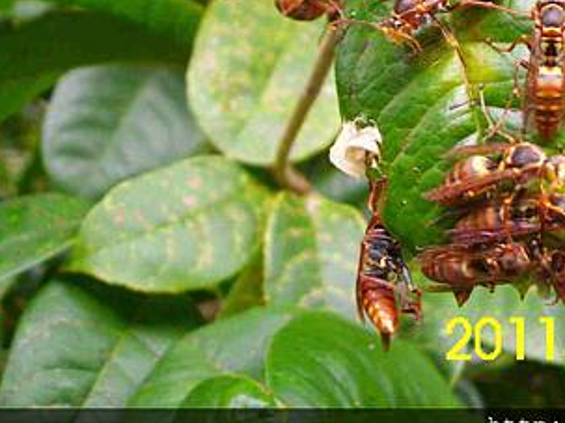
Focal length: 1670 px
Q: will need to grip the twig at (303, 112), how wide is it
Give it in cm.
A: 0.2 cm.
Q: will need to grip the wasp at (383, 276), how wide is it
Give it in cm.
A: 0.7 cm.
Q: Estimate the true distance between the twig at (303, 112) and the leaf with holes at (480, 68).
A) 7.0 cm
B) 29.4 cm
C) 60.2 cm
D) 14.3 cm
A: A
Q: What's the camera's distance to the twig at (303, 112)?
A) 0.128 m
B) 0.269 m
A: B
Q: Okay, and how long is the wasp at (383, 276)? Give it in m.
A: 0.021 m.
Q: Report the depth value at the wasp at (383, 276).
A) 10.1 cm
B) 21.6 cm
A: B
